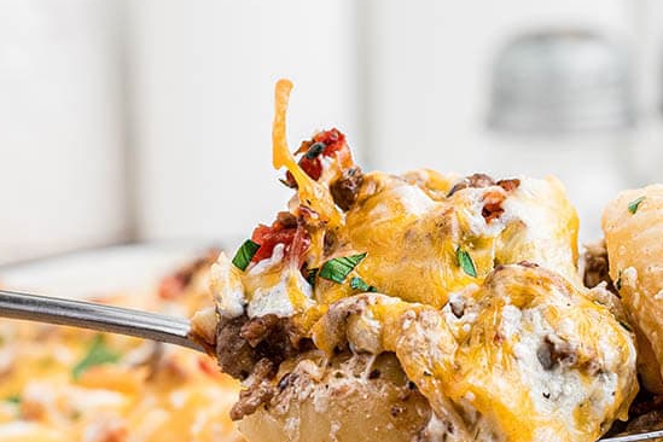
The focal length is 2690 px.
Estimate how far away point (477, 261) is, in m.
0.518
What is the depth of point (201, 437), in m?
0.600
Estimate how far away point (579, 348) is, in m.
0.499
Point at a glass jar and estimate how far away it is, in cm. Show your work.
Pixel: (564, 116)
Endpoints: (541, 30), (597, 238)
Span in pixels = sqrt((597 - 541)^2 + (238 - 30)^2) = 215 px
True span ≈ 6.8 cm
Depth = focal length * true span / span in pixels = 2690 * 6.8 / 215 = 85.1 cm
